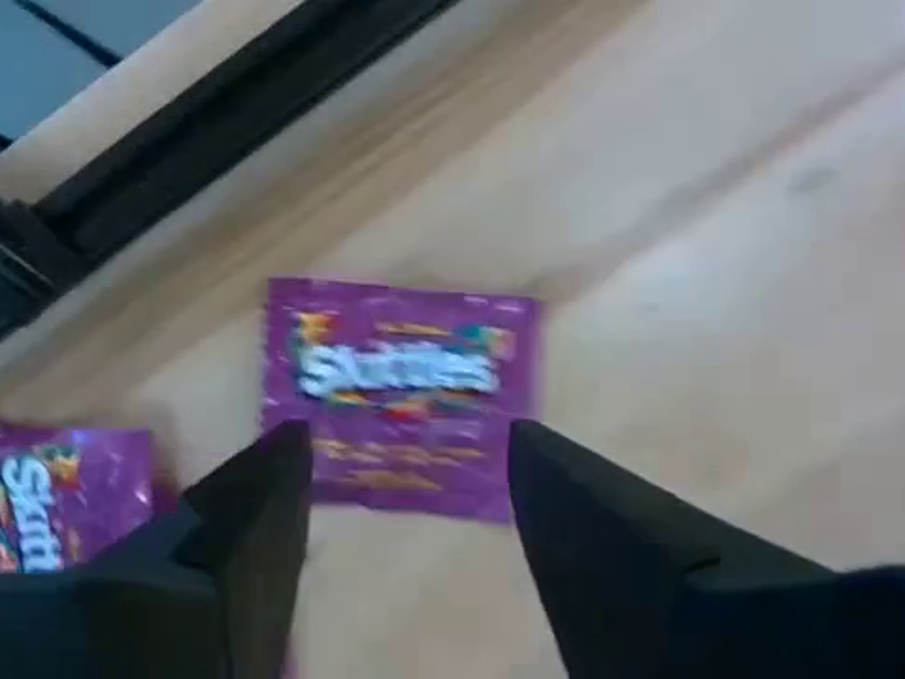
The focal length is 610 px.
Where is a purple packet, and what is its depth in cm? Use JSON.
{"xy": [398, 364], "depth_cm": 19.1}
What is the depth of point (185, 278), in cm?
19.7
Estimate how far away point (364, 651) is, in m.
0.206
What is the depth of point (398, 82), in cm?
19.2
